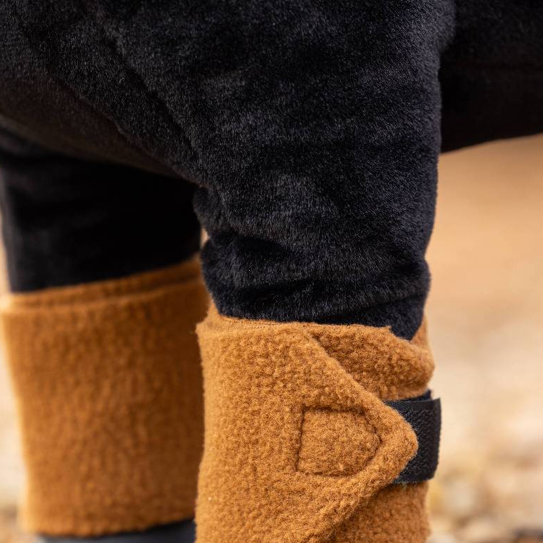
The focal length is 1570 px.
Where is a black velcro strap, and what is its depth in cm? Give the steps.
Pixel: (424, 434)
Edge pixels: (420, 482), (421, 395)
Size in the image = sqrt((421 - 420)^2 + (482 - 395)^2) = 87 px
Real size ≈ 2.0 cm
Depth = focal length * real size / size in the image = 1570 * 2.0 / 87 = 36.1 cm
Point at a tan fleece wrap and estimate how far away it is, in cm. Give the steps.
Pixel: (109, 400)
Edge pixels: (98, 534), (117, 279)
Size in the image = sqrt((117 - 98)^2 + (534 - 279)^2) = 256 px
Real size ≈ 7.1 cm
Depth = focal length * real size / size in the image = 1570 * 7.1 / 256 = 43.5 cm
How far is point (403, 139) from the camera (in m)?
0.347
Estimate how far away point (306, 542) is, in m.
0.352
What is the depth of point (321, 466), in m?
0.351
